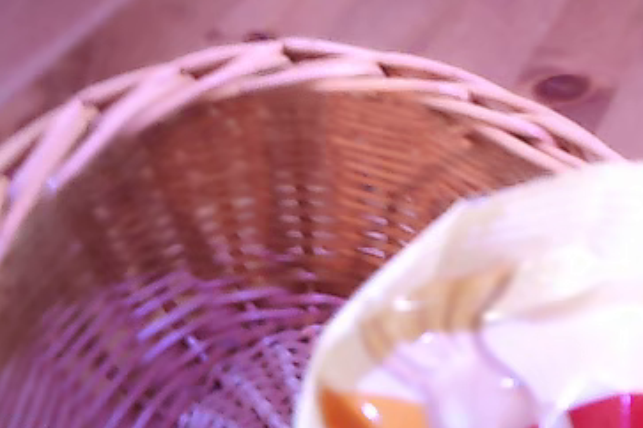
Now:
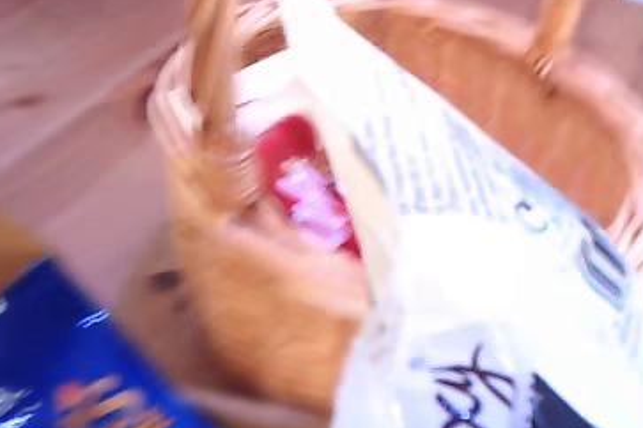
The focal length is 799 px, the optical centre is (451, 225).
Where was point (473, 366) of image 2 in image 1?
moved
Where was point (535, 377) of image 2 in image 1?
moved
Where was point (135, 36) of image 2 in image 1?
[18, 32]
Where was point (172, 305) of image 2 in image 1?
out of view
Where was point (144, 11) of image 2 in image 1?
out of view
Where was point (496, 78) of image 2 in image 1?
hidden
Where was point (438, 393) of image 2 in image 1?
moved
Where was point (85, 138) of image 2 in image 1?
out of view
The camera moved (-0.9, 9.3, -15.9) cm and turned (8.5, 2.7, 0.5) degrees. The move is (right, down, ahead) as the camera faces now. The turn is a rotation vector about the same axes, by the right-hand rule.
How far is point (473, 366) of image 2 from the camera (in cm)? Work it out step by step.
In image 1: it moved, so can't triangulate
Depth: about 10.3 cm
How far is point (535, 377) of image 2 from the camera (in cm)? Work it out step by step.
In image 1: it moved, so can't triangulate
Depth: about 11.1 cm
